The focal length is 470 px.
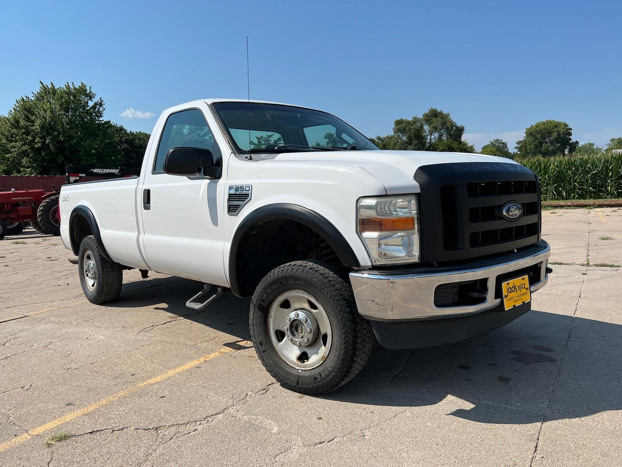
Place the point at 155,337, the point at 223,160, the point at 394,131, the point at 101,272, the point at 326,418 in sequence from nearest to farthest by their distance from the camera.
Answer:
1. the point at 326,418
2. the point at 223,160
3. the point at 155,337
4. the point at 101,272
5. the point at 394,131

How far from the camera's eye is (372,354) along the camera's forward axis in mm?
3775

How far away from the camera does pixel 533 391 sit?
2973 mm

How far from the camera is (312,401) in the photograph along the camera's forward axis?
9.77 ft

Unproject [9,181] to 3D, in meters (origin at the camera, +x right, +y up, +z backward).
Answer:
(-18.42, 3.19, -28.78)

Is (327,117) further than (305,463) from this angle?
Yes

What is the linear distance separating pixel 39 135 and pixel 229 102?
40.1 metres

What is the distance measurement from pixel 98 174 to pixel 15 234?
10.9 m

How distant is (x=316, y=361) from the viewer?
3012 millimetres

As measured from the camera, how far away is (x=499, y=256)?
306 centimetres

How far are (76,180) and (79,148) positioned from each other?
117 ft

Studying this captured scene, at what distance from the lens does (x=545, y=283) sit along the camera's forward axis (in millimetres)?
3445

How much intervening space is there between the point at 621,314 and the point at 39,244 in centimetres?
1326

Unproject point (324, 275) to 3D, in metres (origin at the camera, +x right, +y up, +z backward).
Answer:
(0.08, -0.26, -2.88)

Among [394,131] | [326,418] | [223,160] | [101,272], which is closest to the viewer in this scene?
[326,418]

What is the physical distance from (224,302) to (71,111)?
41303 millimetres

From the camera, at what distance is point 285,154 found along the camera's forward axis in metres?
3.60

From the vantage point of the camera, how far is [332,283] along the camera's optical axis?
283 centimetres

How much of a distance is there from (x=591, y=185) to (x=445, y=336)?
24304 millimetres

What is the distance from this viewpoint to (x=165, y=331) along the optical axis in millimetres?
4496

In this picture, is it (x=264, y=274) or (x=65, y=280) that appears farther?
(x=65, y=280)

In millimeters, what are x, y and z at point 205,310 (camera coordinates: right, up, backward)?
(-1174, -855, -5242)

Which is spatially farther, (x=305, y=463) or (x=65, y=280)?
(x=65, y=280)
